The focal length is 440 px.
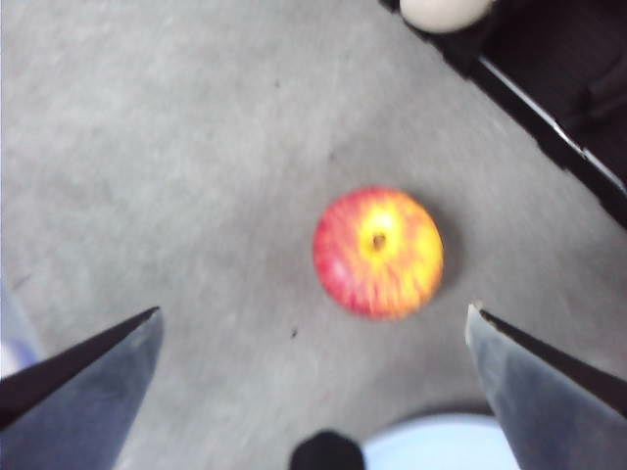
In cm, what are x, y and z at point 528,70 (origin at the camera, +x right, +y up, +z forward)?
(13.4, 10.6, 28.7)

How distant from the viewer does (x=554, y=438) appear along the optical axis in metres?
0.094

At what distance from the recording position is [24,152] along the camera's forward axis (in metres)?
0.358

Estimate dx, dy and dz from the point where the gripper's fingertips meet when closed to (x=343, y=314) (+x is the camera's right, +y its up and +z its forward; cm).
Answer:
(1.4, -2.7, 15.3)

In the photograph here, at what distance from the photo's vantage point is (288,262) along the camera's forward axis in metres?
0.300

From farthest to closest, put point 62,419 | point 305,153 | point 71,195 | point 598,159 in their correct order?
point 71,195 > point 305,153 > point 598,159 > point 62,419

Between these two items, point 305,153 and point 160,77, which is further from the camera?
point 160,77

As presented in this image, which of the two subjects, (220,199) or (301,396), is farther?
(220,199)

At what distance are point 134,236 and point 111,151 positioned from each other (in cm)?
7.3

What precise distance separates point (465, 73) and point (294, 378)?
9.12 inches

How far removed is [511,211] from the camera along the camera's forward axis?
281 millimetres

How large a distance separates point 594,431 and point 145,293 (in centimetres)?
29.0

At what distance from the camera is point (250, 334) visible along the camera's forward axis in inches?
11.58

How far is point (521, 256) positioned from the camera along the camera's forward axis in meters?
0.275

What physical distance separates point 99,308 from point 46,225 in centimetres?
8.2

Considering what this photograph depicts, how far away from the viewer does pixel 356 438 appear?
269 mm

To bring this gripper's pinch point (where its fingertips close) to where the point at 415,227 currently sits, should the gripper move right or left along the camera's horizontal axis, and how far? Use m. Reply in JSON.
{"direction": "right", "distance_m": 0.048}

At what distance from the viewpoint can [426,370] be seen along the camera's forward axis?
10.65 inches

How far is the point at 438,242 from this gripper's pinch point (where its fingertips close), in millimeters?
116

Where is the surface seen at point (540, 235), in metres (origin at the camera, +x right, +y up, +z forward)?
(0.136, -0.001, 0.275)

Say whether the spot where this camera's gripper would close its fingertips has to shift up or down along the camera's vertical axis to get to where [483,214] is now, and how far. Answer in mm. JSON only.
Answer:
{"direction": "up", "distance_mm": 38}

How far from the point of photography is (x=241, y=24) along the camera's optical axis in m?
0.348

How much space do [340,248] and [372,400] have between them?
10.7cm

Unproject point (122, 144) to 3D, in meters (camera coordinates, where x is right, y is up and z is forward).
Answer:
(-0.153, 0.069, 0.343)

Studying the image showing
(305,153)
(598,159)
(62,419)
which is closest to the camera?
(62,419)

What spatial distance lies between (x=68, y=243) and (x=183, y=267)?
0.096m

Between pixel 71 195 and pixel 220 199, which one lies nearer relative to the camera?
pixel 220 199
